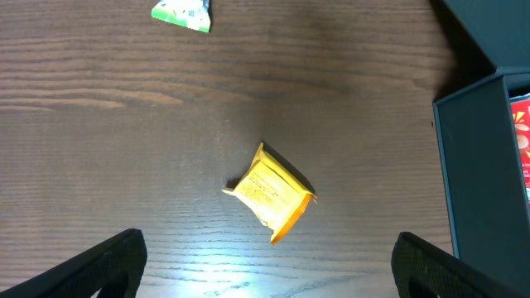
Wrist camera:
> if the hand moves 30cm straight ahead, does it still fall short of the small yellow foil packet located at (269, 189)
No
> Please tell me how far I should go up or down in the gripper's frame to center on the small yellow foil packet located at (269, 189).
Down by 6.7cm
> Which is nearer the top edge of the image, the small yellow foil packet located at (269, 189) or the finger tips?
The small yellow foil packet located at (269, 189)
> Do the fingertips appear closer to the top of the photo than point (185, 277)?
Yes
